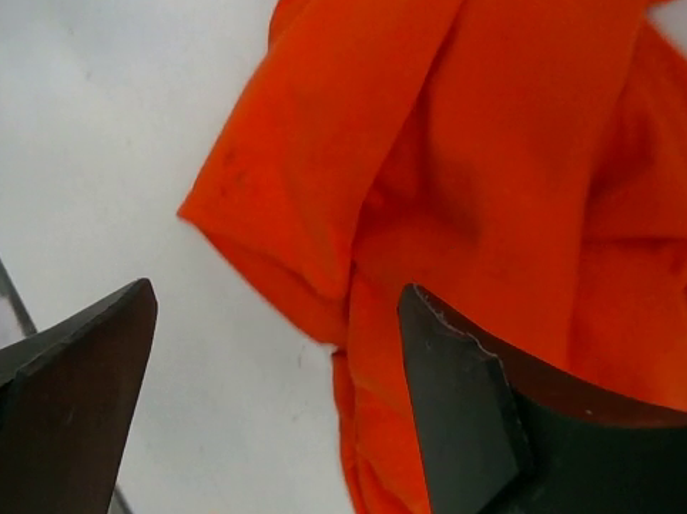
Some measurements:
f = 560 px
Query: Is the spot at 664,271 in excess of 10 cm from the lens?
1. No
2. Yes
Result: 2
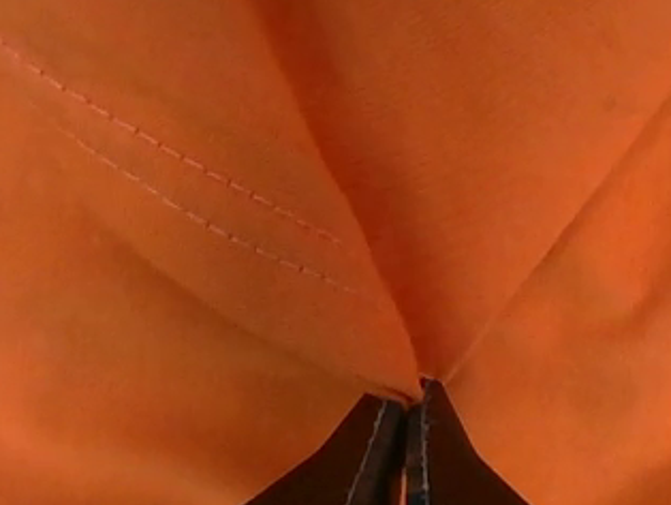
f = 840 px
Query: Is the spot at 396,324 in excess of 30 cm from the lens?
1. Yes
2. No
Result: 2
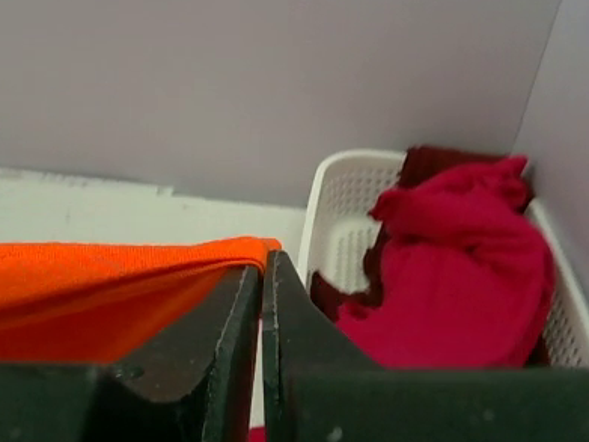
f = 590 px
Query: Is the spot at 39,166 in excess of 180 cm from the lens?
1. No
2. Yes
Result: 1
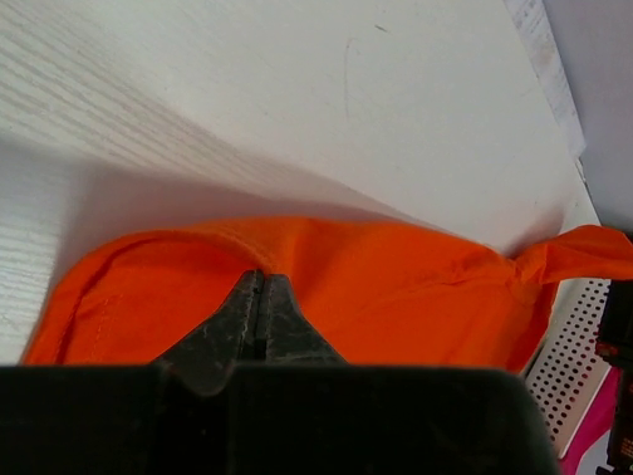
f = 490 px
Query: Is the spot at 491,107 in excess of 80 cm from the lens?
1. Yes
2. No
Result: 2
